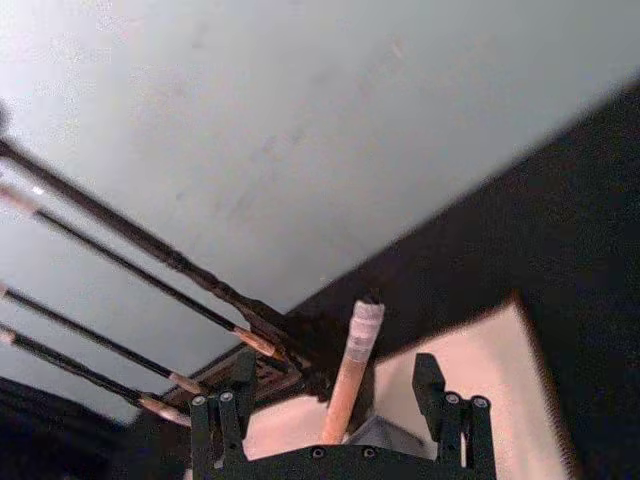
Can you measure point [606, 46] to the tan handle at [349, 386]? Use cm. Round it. ~33cm
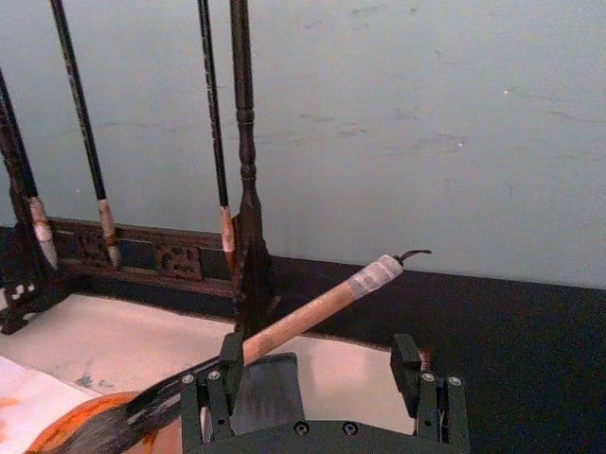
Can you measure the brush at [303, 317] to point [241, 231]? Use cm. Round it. ~10cm
